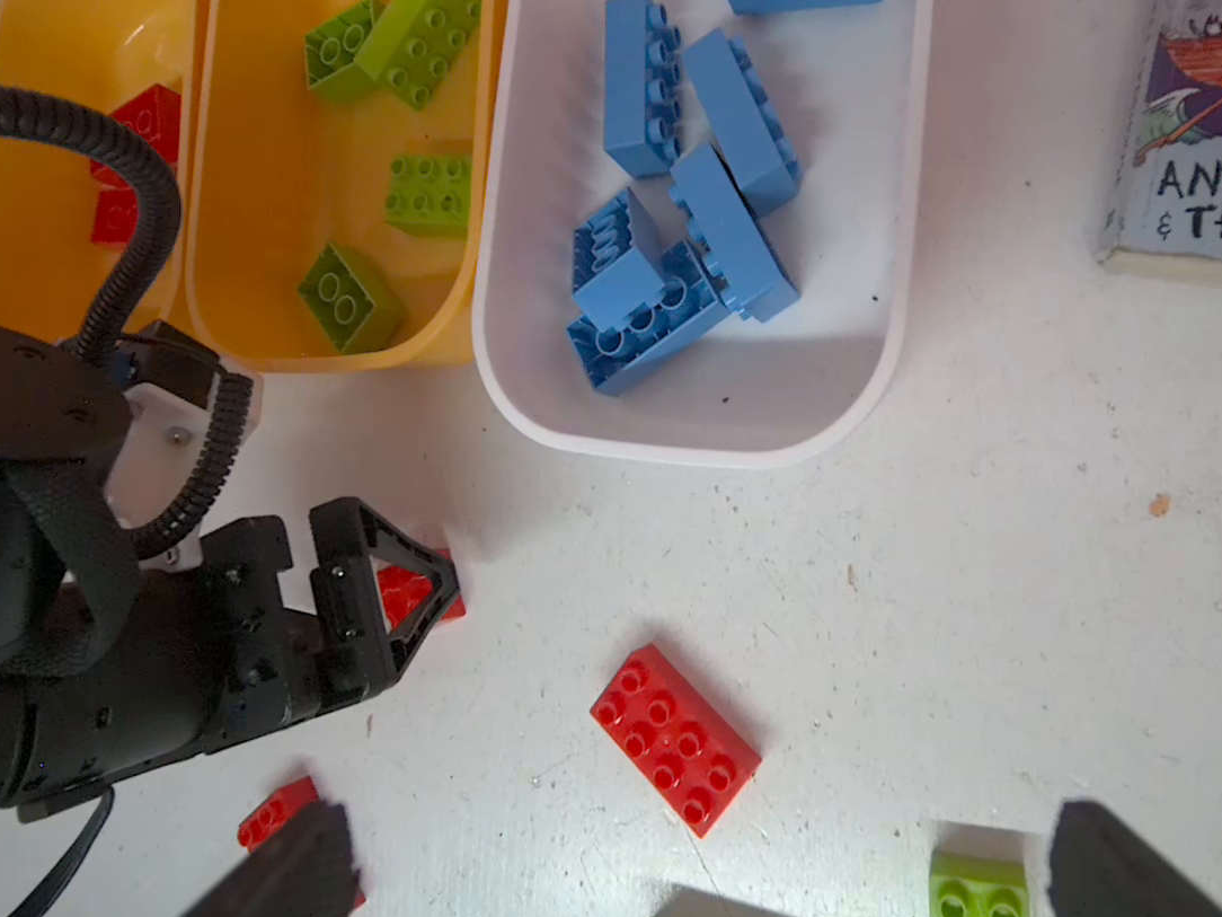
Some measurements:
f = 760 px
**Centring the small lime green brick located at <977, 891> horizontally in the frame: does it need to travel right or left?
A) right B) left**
B

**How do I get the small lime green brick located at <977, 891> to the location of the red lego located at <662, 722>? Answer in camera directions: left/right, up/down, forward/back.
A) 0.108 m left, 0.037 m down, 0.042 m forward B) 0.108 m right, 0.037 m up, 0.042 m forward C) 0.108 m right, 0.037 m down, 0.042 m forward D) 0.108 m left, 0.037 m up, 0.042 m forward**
D

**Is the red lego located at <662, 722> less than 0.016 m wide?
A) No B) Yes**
A

